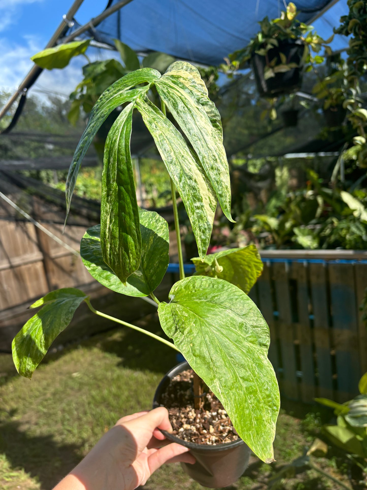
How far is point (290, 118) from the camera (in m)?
2.949
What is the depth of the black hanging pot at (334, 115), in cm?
248.6
